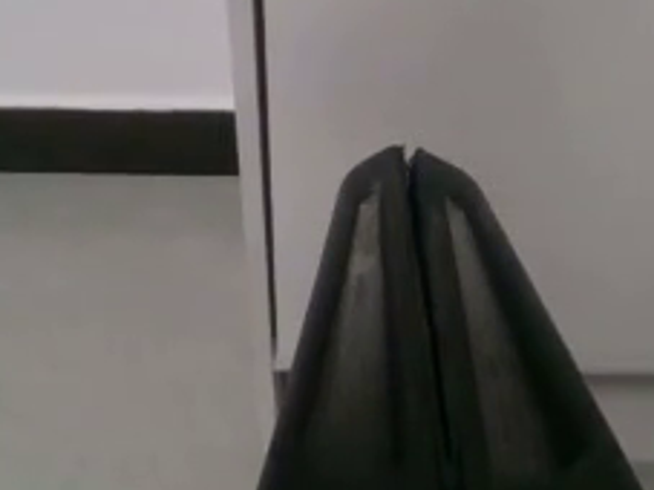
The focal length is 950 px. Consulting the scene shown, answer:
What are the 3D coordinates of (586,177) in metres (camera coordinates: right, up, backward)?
(0.098, 0.026, -0.356)

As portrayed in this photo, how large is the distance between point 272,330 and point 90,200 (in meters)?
0.293

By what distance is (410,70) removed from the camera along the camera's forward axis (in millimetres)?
311

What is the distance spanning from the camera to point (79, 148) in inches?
26.41

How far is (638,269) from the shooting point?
0.406m

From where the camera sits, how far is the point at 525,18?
29.4cm

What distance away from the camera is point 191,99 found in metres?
0.644

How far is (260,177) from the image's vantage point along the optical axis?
1.139 feet

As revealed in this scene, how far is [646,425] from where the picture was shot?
0.592m

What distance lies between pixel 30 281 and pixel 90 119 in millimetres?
119

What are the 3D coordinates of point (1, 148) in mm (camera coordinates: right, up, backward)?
(-235, 70, -670)

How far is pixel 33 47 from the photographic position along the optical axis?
613 mm

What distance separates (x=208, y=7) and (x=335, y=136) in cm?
28.7

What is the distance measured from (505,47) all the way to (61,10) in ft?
1.225

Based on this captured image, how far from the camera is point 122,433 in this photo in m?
0.593

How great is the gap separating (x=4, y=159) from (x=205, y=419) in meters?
0.246

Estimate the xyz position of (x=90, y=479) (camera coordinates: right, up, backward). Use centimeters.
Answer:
(-14.6, -14.3, -57.7)

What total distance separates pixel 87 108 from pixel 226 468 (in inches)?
10.38
